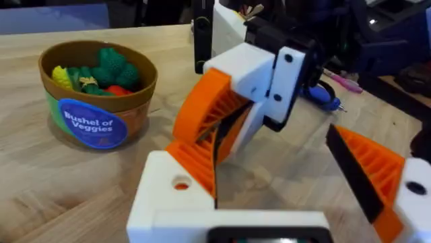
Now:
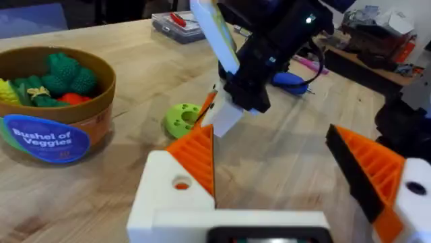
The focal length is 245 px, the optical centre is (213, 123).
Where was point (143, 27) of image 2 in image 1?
[182, 31]
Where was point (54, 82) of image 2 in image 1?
[102, 73]
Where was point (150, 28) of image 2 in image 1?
[189, 32]
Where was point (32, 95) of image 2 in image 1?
[83, 83]
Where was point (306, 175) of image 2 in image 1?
[331, 192]
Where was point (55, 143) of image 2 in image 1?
[98, 129]
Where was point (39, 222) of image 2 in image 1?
[76, 199]
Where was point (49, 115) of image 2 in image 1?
[97, 103]
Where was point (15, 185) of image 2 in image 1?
[59, 163]
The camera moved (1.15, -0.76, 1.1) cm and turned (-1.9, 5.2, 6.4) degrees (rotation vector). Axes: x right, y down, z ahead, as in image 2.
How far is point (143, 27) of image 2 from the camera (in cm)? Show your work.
Match in image 1: (182, 31)
Lens distortion: small
With the camera's turn undone = (182, 31) rotated by (1.9, -5.2, -6.4) degrees = (148, 25)
Shift in x = 148 - 143 = 5 px, too small to triangulate
Estimated depth ≈ 73.9 cm
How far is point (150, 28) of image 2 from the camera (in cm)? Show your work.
Match in image 1: (189, 32)
Lens distortion: small
With the camera's turn undone = (189, 32) rotated by (1.9, -5.2, -6.4) degrees = (155, 26)
Shift in x = 155 - 150 = 5 px, too small to triangulate
Estimated depth ≈ 74.9 cm
